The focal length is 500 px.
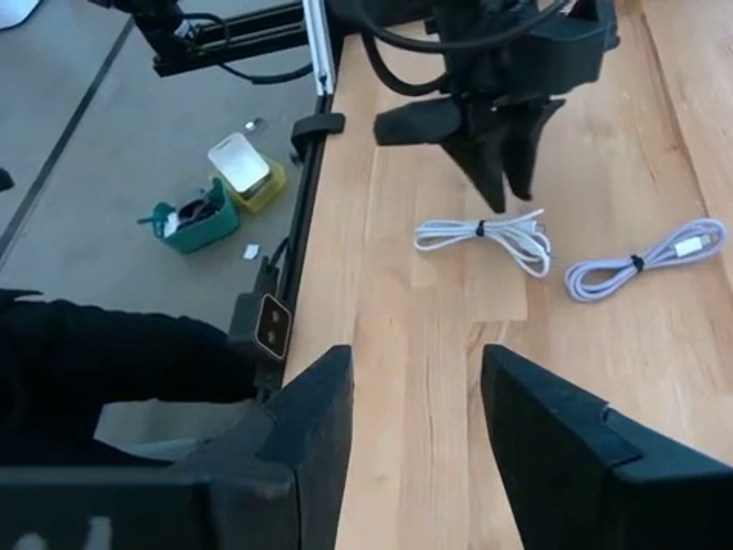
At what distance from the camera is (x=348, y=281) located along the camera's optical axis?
1.429 feet

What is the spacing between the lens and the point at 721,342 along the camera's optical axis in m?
0.324

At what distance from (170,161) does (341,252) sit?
1.764 metres

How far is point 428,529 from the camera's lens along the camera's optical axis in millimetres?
319

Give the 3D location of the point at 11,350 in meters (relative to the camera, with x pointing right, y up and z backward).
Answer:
(-0.504, -0.108, -0.707)

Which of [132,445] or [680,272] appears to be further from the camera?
[132,445]

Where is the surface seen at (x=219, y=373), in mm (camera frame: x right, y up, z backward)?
(-289, -193, -975)

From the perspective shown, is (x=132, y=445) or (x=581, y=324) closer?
(x=581, y=324)

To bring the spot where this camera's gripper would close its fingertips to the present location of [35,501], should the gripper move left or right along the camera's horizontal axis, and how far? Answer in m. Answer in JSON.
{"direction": "left", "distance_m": 0.036}

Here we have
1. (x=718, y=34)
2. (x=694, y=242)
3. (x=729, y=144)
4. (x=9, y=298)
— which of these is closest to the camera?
(x=694, y=242)

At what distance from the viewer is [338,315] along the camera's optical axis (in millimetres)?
421

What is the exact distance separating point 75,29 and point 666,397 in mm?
3577

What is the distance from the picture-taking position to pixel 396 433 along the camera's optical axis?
1.169ft

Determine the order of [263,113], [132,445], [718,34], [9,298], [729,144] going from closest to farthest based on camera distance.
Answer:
[729,144] → [718,34] → [9,298] → [132,445] → [263,113]

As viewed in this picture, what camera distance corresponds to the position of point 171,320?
0.915 meters

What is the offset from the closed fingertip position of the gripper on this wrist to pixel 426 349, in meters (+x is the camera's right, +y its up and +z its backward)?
(0.034, -0.038, -0.274)

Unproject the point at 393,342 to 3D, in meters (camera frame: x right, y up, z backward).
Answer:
(0.021, -0.054, -0.393)

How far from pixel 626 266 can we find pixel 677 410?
10.6cm

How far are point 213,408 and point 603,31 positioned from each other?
1252 mm

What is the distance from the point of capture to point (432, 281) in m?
0.411

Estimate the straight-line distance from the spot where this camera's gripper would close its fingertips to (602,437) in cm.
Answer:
4.7

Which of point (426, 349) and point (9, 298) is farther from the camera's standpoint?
point (9, 298)

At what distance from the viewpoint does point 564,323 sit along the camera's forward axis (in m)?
0.361

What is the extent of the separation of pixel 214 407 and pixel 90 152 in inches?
58.96

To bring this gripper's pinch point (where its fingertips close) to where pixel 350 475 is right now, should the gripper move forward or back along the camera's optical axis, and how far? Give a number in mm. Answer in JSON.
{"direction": "forward", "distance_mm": 242}

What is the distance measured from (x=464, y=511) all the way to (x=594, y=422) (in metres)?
0.282

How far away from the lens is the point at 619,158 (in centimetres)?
41.9
